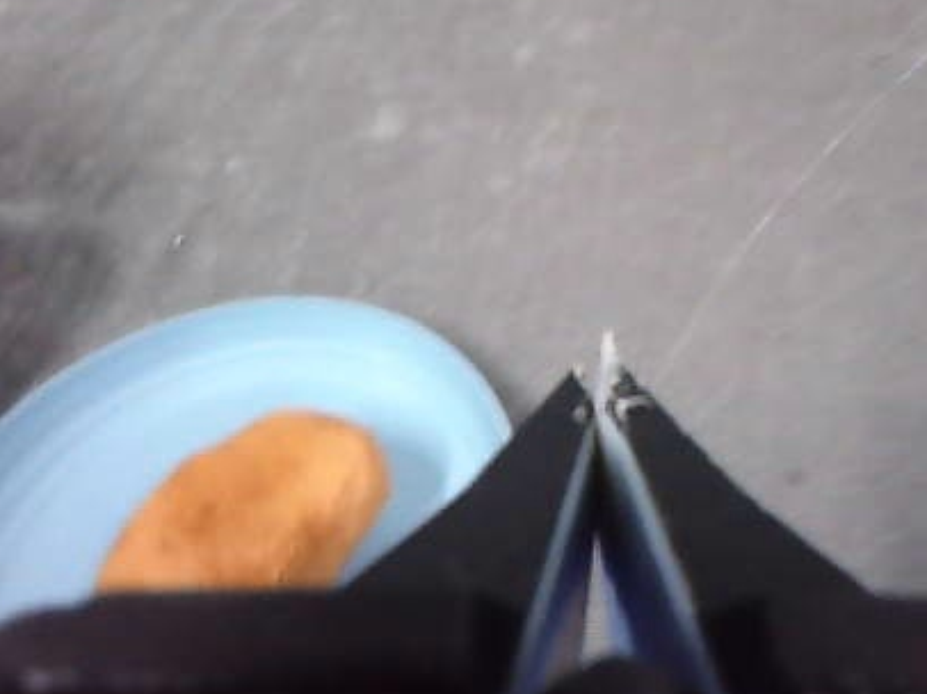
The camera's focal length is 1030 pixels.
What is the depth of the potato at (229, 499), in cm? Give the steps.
Actual span ~ 7.1 cm
Opposite edges: (142, 502), (389, 495)
Apparent span = sqrt((389 - 142)**2 + (502 - 495)**2) = 247 px
Depth = focal length * actual span / apparent span = 1030 * 7.1 / 247 = 29.6 cm
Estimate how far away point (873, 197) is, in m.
0.453
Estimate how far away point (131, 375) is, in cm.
38.8
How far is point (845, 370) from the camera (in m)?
0.389
